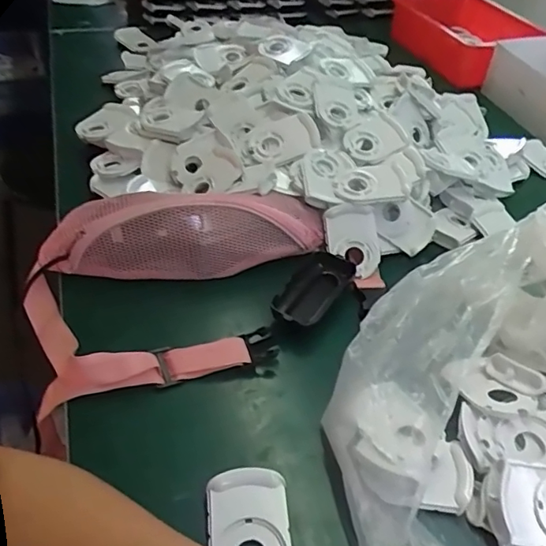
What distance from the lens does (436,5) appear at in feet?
3.939

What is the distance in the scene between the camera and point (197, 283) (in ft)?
1.838

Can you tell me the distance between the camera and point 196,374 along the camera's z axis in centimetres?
47.1

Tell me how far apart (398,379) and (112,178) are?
41.4 cm

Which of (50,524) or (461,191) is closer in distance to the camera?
(50,524)

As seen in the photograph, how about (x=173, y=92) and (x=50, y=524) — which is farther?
(x=173, y=92)

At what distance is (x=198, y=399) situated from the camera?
465 millimetres

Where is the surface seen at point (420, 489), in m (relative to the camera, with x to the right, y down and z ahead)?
(0.109, 0.160, 0.393)

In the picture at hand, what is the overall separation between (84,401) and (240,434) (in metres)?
0.132

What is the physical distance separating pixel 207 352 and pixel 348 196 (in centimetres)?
24.5

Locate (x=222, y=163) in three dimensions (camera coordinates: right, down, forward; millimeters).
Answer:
(-60, -130, 633)

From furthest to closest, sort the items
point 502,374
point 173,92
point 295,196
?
point 173,92 > point 295,196 > point 502,374

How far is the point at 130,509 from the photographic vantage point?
0.330 meters

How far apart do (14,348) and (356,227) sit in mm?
1265

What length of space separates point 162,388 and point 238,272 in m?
0.156

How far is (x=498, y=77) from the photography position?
0.915 m

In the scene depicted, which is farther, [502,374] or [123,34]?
[123,34]

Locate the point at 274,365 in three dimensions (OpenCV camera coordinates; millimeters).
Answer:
(2, 87, 499)

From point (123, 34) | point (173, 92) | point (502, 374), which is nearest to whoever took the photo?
point (502, 374)

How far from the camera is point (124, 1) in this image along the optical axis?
1076mm

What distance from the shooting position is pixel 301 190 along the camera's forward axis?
602mm

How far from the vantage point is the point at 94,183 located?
641 millimetres

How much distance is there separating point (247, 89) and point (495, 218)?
36.1 cm
